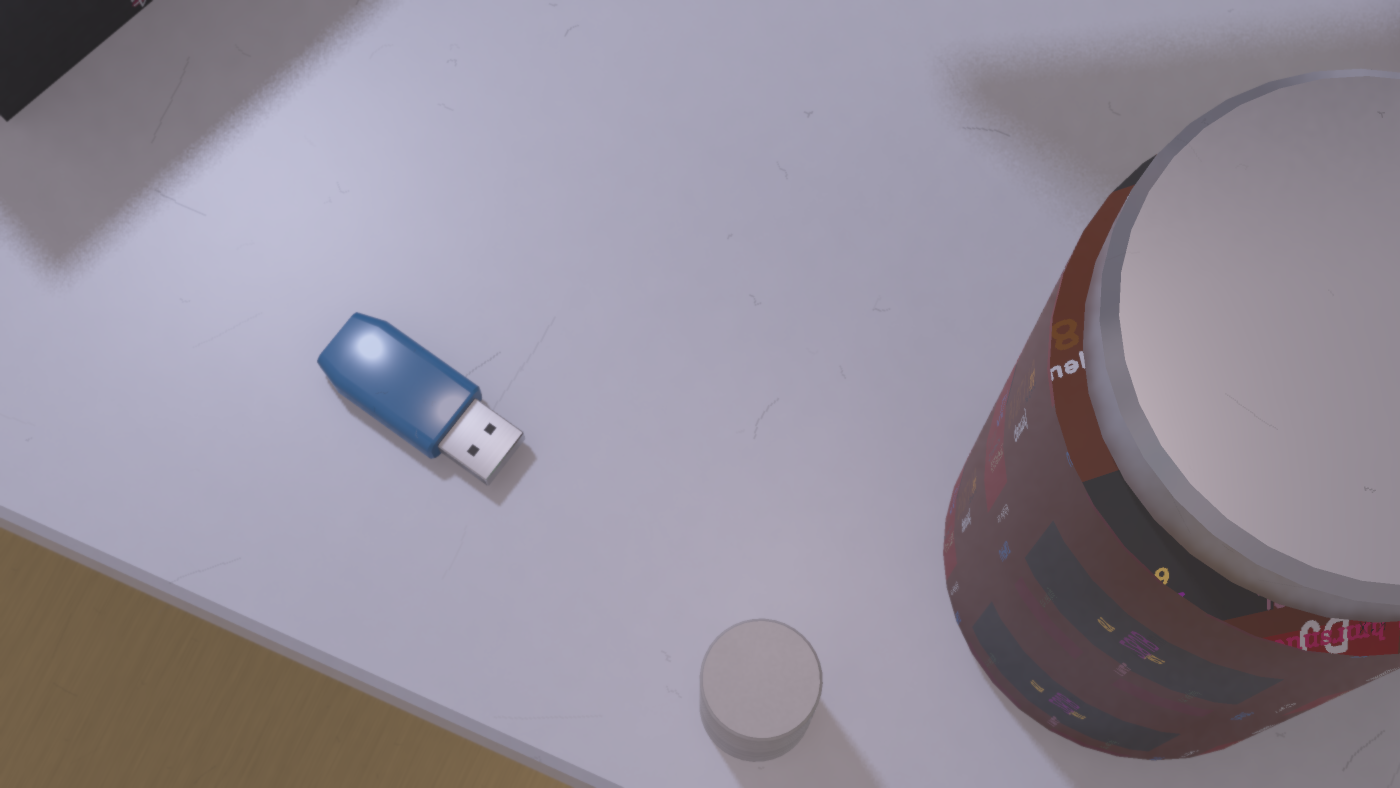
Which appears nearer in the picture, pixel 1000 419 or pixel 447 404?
pixel 1000 419

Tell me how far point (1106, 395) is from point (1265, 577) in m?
0.03

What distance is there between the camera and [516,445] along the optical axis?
380 mm

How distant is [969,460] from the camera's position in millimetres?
352

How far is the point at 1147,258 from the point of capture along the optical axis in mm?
244

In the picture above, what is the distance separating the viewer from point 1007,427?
298 mm

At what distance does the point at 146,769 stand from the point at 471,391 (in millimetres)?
915

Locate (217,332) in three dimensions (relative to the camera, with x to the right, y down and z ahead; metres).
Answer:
(-0.096, -0.012, 0.392)

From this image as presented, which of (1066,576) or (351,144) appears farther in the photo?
(351,144)

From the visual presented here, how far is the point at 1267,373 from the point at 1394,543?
0.082 feet

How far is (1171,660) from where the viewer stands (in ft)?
0.92

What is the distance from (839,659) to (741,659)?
3.8cm

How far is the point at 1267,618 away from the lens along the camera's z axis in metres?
0.25

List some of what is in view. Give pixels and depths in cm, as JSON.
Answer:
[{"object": "plug", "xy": [418, 396], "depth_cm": 37.9}]

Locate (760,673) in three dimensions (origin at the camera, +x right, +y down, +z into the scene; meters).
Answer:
(0.010, 0.048, 0.340)

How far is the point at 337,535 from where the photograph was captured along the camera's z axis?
38.0 cm

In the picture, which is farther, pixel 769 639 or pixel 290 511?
pixel 290 511

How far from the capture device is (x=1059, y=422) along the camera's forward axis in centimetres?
25.9
